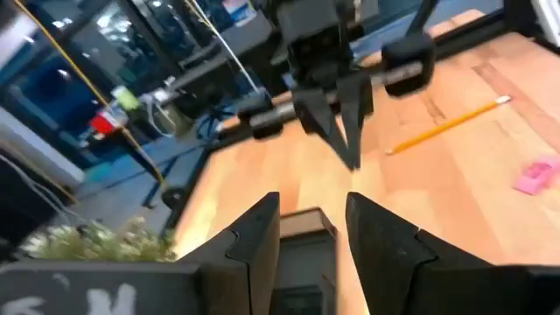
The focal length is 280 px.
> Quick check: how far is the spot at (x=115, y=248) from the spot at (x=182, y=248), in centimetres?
26.1cm.
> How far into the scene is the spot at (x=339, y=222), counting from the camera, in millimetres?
396mm.
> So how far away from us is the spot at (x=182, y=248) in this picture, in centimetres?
53.9cm.
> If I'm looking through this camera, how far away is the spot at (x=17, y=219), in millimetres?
3233mm.
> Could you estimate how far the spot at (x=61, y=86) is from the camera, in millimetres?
3439mm.
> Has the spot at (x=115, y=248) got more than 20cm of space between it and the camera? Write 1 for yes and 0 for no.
1
